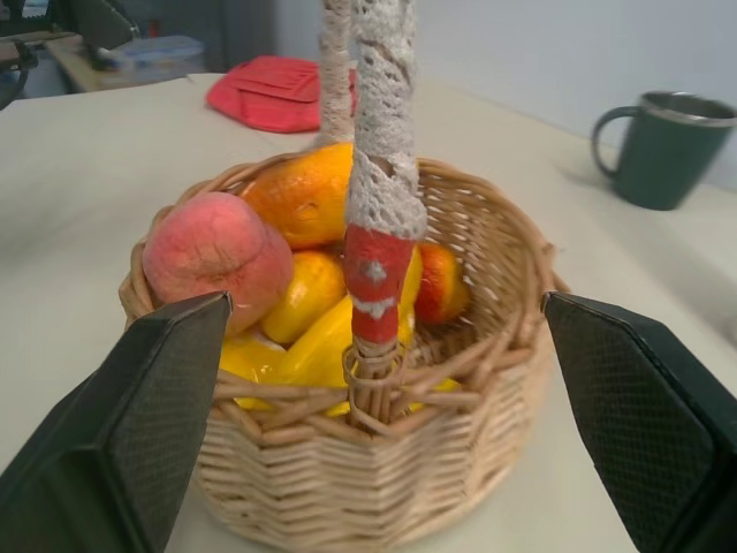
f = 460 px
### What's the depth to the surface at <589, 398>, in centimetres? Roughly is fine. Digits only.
8

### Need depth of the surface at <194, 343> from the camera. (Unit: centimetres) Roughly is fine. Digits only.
8

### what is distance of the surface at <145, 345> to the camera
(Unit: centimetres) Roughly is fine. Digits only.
7

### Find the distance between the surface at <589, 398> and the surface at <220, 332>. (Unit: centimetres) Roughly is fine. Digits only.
7

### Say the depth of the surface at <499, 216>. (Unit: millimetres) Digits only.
240

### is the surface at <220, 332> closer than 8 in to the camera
Yes

